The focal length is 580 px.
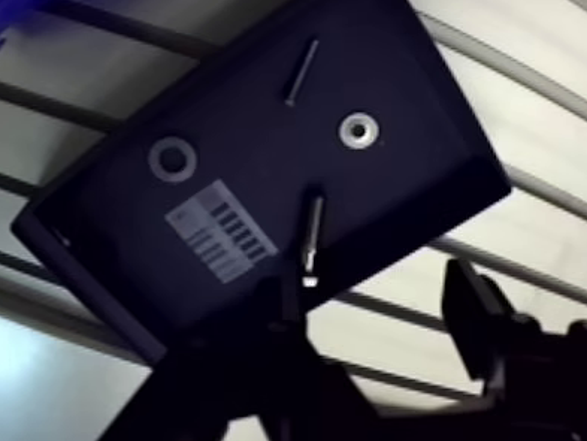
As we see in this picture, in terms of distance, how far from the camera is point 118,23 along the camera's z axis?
24.8 centimetres

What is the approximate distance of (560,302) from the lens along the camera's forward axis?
1.076ft

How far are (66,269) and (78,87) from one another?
90 millimetres

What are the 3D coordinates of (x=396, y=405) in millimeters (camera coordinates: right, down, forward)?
(69, 124, 366)

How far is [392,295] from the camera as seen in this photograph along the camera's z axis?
0.318 m

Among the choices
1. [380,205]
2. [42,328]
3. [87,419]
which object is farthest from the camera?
[87,419]

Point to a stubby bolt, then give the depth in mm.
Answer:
[311, 236], 280 mm

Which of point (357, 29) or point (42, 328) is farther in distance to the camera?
point (42, 328)

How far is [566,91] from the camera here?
269 millimetres

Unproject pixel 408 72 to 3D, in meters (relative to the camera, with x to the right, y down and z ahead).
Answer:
(0.053, -0.067, 0.252)

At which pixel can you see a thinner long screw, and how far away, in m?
(302,71), 0.246 m

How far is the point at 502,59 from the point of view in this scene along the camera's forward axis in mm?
261

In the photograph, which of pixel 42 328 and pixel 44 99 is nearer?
pixel 44 99

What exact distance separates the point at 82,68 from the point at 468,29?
7.13 inches

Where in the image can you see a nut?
(359, 129)

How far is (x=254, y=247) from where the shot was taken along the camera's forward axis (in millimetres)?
292

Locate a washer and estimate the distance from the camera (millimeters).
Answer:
(171, 162), 268 millimeters

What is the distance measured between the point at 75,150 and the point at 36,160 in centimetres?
2.3

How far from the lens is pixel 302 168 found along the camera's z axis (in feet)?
0.895

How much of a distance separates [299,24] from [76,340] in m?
0.216

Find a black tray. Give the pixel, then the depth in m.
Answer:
[407,117], 0.263 m

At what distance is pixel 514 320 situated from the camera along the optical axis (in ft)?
0.446
